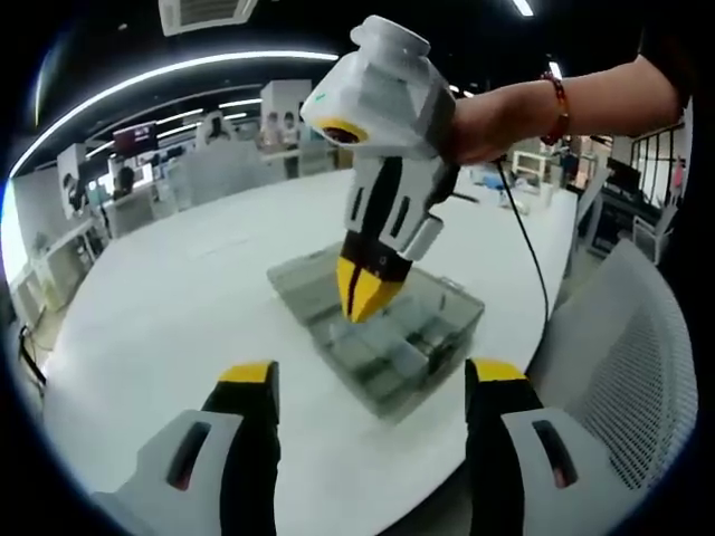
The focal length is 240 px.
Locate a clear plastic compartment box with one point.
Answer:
(387, 341)

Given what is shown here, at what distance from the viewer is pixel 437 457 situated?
0.462 feet

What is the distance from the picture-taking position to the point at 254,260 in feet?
1.411

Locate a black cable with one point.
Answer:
[536, 262]

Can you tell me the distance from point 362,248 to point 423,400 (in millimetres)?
157

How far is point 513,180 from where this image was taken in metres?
1.000

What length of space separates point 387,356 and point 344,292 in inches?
2.90

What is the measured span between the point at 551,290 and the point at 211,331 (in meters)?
0.540

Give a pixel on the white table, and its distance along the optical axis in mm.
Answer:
[179, 303], 311 mm

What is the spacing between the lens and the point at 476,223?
0.566 m

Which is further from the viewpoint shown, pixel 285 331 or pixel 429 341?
pixel 285 331

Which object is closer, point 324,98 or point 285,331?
point 324,98

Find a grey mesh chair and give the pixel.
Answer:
(620, 357)

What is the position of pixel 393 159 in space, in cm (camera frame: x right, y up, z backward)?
(1.8, 7.0, -15.6)

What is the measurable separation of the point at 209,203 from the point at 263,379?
109.0 centimetres

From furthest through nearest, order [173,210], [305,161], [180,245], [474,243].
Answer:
[305,161] → [173,210] → [180,245] → [474,243]

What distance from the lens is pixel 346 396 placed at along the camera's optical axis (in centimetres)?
20.1

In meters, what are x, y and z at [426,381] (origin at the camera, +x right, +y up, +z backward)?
(0.058, -0.121, -0.208)

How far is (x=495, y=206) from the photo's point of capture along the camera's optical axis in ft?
2.329

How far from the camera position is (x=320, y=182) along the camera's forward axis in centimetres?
101.1

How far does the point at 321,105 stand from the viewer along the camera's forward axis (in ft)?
0.336
